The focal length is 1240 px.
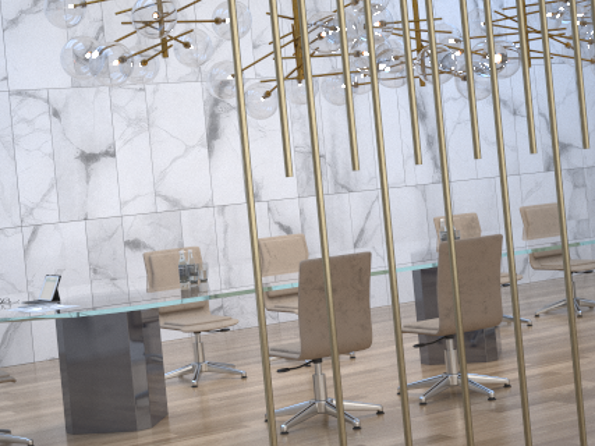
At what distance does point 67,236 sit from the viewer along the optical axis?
11441 mm

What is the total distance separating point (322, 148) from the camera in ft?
42.5

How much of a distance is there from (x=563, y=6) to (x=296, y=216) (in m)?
4.38

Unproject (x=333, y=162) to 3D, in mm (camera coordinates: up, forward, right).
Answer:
(639, 13018, 377)

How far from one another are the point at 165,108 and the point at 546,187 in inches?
196

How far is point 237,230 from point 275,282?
15.8 ft

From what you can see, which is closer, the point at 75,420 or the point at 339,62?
the point at 75,420

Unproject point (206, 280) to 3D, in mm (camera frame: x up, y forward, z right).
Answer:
(-383, 8196, -603)

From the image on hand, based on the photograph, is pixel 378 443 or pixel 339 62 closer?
pixel 378 443

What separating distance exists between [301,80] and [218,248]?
11.5ft

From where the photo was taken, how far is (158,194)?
470 inches

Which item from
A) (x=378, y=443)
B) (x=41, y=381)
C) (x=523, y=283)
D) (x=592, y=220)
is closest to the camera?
(x=378, y=443)

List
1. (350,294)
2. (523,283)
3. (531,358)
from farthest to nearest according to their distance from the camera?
1. (523,283)
2. (531,358)
3. (350,294)

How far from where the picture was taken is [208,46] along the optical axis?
8.67 meters

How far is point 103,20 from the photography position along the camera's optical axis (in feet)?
38.3

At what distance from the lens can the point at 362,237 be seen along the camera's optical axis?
13.2 m

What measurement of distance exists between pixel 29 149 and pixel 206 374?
3012 millimetres

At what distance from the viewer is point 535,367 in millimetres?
8682

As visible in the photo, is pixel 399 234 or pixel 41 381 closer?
pixel 41 381

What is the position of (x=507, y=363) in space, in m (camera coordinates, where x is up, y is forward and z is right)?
(-1.00, 8.95, 1.50)

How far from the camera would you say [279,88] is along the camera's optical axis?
12.0ft

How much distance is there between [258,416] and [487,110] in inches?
285

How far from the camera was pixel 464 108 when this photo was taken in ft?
45.8
